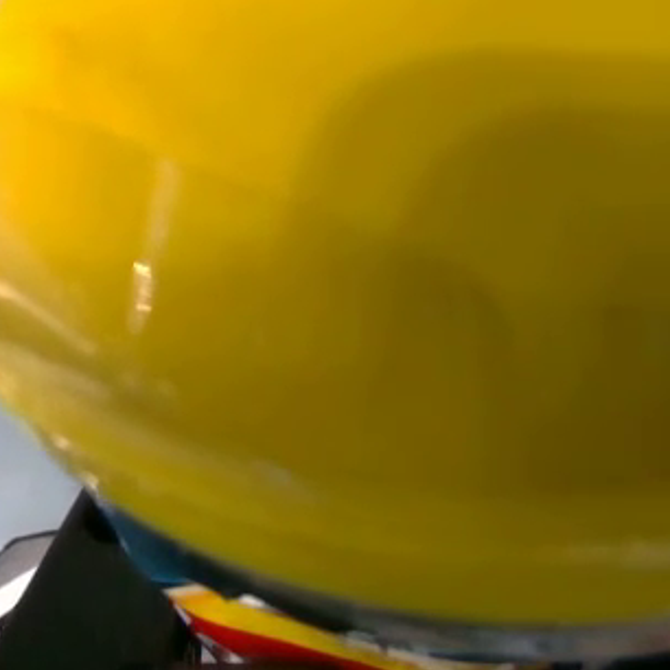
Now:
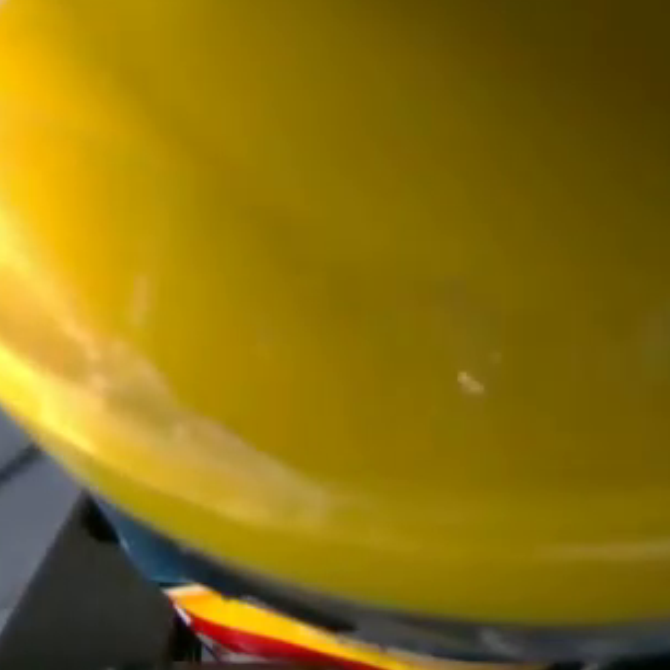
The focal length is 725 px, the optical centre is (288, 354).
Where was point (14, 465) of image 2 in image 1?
out of view
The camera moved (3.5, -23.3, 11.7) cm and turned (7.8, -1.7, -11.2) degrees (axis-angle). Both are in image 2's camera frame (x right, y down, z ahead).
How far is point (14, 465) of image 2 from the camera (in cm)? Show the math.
Match in image 1: out of view, so can't triangulate
Estimated depth ≈ 27.8 cm
